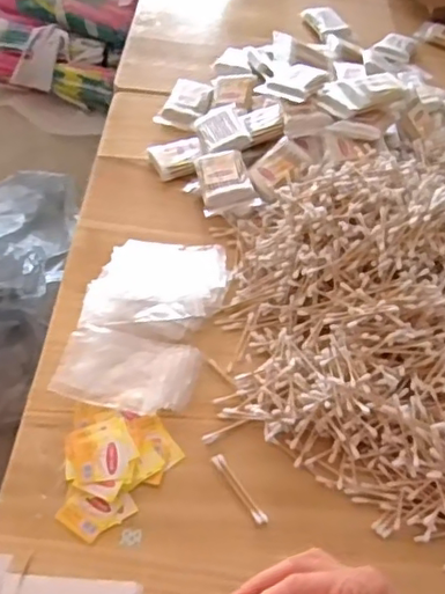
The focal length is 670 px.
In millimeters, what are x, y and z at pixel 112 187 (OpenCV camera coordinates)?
(-129, -129, 784)

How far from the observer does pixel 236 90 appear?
0.85 m

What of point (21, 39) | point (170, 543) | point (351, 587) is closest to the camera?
point (351, 587)

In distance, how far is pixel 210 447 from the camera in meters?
0.58

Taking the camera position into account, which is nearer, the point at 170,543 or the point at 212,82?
the point at 170,543

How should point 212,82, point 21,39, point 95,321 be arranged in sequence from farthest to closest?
point 21,39 > point 212,82 > point 95,321

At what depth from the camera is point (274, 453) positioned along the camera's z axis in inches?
22.69

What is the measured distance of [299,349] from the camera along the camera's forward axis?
1.990ft

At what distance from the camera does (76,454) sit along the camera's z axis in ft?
1.85

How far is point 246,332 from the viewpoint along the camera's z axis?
651 millimetres

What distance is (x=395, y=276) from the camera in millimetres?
631

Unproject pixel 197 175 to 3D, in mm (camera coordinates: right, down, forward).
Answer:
(-30, -142, 780)

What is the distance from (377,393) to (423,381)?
4.5 cm

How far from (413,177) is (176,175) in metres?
0.28

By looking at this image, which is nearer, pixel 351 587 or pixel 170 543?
pixel 351 587

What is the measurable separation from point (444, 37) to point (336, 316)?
574 mm

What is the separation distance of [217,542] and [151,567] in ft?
0.18

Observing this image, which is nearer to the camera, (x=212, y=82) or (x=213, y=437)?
(x=213, y=437)

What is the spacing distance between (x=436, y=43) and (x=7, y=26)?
1129mm

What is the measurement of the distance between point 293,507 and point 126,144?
49.2 centimetres

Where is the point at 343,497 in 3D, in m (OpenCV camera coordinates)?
(0.101, 0.166, 0.554)

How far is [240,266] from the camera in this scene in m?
0.70

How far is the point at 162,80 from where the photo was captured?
91.4 cm
